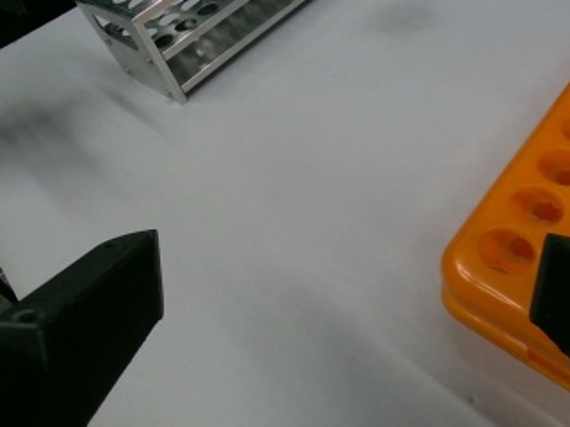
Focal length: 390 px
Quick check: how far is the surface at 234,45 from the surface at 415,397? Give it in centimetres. 29.4 centimeters.
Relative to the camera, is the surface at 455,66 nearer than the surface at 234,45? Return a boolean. True
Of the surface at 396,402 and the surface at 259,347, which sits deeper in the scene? The surface at 259,347.
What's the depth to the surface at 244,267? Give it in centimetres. 21.4 centimeters.
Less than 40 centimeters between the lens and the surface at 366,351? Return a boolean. True
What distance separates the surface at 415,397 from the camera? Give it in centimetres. 15.4 centimeters.
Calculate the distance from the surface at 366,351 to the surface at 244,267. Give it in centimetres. 7.9 centimeters.
